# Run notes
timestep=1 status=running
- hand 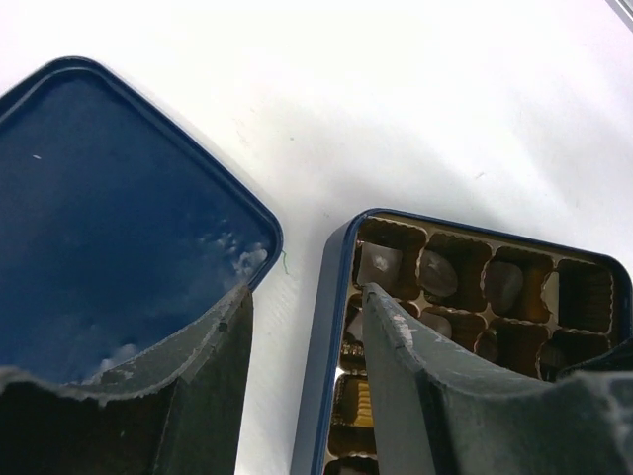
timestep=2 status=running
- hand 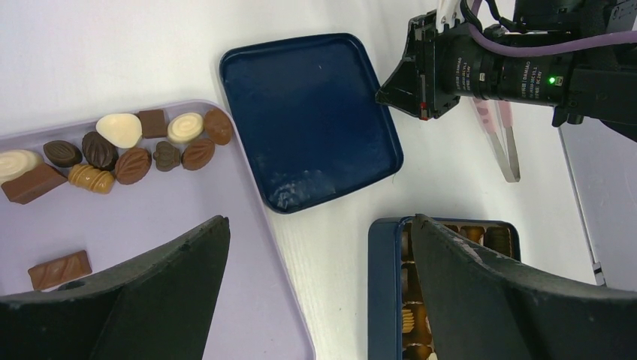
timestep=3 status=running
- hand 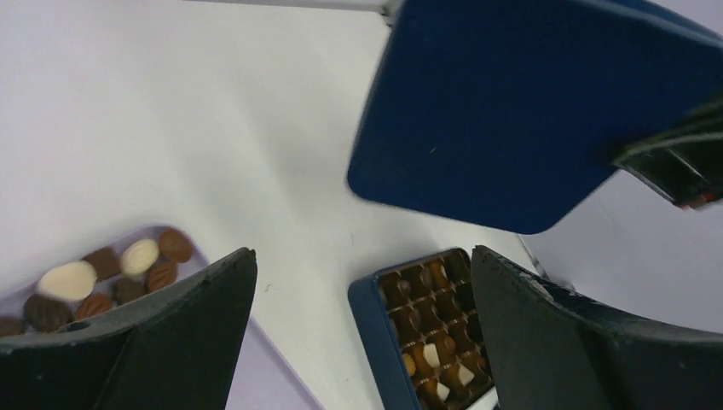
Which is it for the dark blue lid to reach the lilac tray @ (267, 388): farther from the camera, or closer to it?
farther
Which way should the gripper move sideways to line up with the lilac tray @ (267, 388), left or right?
left
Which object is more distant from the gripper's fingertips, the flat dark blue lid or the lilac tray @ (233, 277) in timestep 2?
flat dark blue lid
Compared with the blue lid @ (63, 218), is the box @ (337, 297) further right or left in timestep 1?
right
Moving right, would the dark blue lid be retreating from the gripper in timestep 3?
Yes
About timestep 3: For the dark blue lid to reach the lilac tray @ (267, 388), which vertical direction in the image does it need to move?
down
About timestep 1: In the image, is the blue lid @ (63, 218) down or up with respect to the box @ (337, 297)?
up
